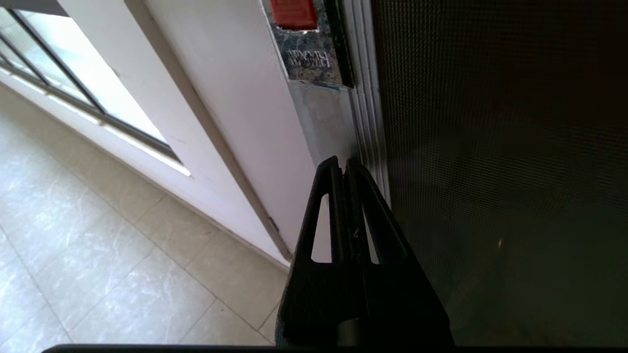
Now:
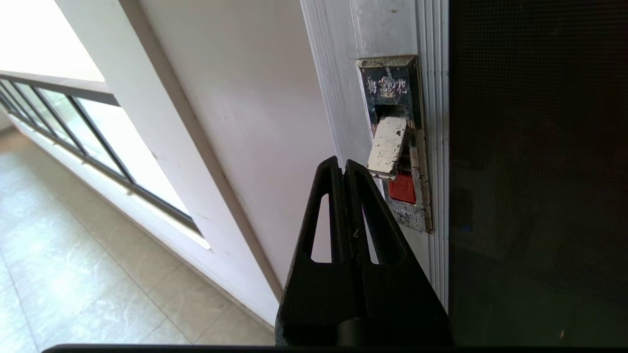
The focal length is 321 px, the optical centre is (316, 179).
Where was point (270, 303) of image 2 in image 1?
[255, 226]
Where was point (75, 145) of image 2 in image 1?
[35, 75]
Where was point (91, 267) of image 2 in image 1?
[74, 202]
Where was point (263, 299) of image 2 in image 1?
[248, 222]
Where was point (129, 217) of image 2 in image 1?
[107, 151]
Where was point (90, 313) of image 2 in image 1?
[79, 244]
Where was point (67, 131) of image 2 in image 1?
[25, 61]
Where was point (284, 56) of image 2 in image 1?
out of view
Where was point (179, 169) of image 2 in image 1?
[144, 87]
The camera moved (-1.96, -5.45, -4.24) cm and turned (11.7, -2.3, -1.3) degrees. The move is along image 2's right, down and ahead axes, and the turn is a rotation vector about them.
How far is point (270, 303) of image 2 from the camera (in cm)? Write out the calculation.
In image 1: (255, 226)
Lens distortion: small
With the camera's turn undone = (255, 226) rotated by (-11.7, 2.3, 1.3) degrees = (264, 294)
Parallax in y = 294 - 303 = -9 px, too small to triangulate
Estimated depth ~ 132.5 cm
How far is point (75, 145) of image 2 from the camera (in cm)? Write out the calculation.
In image 1: (35, 75)
Lens distortion: small
With the camera's turn undone = (35, 75) rotated by (-11.7, 2.3, 1.3) degrees = (70, 140)
Parallax in x = 70 - 75 = -5 px, too small to triangulate
Estimated depth ~ 286.7 cm
